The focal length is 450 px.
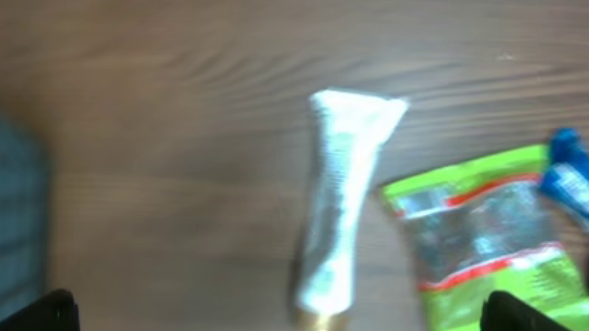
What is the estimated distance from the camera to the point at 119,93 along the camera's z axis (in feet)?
1.401

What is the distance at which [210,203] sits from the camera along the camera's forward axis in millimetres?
426

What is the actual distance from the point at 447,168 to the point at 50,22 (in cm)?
40.2

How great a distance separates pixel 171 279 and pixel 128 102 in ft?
0.575

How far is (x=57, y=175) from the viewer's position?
427mm

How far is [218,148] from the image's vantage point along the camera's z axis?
42.6 centimetres

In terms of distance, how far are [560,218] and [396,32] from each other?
23.1 cm

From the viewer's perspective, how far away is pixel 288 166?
1.396 feet

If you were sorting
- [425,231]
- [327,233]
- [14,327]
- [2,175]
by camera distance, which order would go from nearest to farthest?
[14,327] < [2,175] < [425,231] < [327,233]

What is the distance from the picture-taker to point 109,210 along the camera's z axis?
0.426 meters

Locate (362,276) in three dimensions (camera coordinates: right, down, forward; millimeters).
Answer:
(63, 104, 425)

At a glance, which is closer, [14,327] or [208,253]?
[14,327]

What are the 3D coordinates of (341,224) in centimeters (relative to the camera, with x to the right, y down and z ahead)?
(3.9, 4.9, 37.8)

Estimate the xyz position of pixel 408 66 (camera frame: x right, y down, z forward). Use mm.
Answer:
(107, -93, 426)

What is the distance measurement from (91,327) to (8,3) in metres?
0.332

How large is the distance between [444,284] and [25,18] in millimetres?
471

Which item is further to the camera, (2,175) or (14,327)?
(2,175)

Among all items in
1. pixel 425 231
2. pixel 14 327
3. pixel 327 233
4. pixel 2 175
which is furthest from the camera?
pixel 327 233

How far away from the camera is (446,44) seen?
0.426m

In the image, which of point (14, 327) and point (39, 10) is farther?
point (39, 10)

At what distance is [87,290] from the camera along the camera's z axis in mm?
426

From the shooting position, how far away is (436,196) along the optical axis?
38.8 centimetres

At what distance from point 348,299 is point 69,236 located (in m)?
0.271
